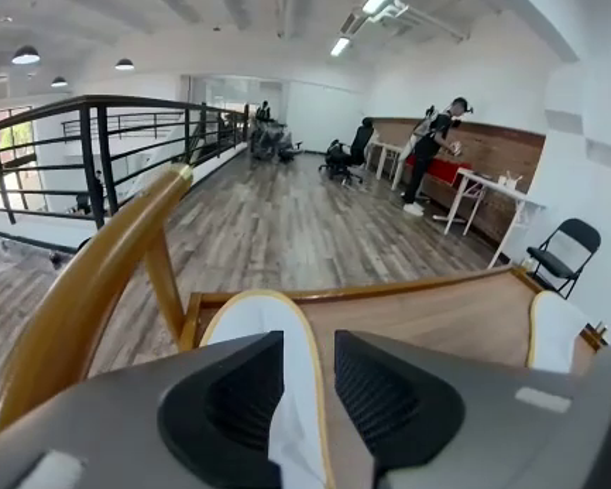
Q1. Am I right that the surface at (312, 110) is closer to the camera than the surface at (326, 273), or not?
A1. No

Q2. From where this photo was taken, how far away is the surface at (442, 154)?
A2. Approximately 9.5 feet

Q3. Is it more than 3 feet from the camera to the surface at (470, 231)?
A3. Yes

Q4. From the camera's point of view, is the surface at (130, 293) more than 5.9 feet away?
A4. No

Q5. How far away does the surface at (424, 61) sit from the point where this was shot?
A5. Approximately 9.4 feet

Q6. Give the 3D distance separating the surface at (426, 106) and the surface at (470, 231).
A6. Approximately 7.8 feet

Q7. Let me know the depth of the surface at (426, 106).
A7. Approximately 10.1 feet

